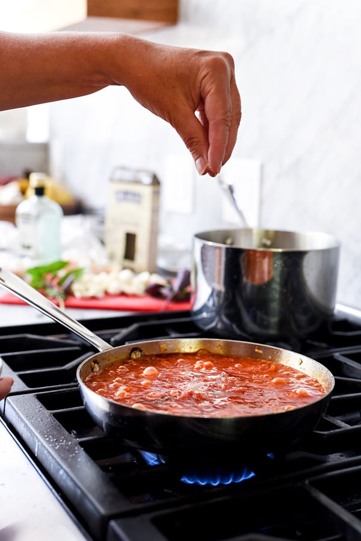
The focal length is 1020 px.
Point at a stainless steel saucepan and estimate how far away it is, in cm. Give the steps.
Location: (263, 283)
Endpoints: (192, 286), (337, 278)
Apparent size = √((337 - 192)² + (286 - 278)²) = 145 px
Real size ≈ 19.5 cm
Distance = focal length · real size / apparent size = 1020 · 19.5 / 145 = 137.2 cm
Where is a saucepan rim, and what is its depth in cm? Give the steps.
Location: (266, 234)
Endpoints: (194, 237), (340, 243)
Apparent size = √((340 - 194)² + (243 - 237)²) = 146 px
Real size ≈ 22.1 cm
Distance = focal length · real size / apparent size = 1020 · 22.1 / 146 = 154.4 cm
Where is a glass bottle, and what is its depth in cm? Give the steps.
Location: (39, 224)
Endpoints: (37, 173), (40, 264)
Apparent size = √((40 - 37)² + (264 - 173)²) = 91 px
Real size ≈ 18.2 cm
Distance = focal length · real size / apparent size = 1020 · 18.2 / 91 = 204.0 cm
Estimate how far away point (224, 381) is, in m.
1.114
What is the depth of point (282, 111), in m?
1.765
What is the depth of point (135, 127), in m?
2.391
